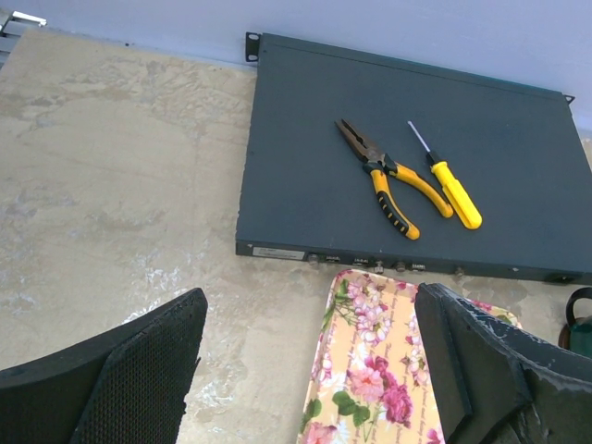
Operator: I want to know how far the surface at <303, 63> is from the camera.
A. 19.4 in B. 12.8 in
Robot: A.
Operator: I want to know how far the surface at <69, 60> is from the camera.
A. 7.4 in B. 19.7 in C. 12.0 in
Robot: B.
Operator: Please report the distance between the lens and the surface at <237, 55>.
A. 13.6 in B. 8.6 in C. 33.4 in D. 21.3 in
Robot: D.
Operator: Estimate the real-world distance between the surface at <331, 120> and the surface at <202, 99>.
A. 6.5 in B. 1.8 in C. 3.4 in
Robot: A.
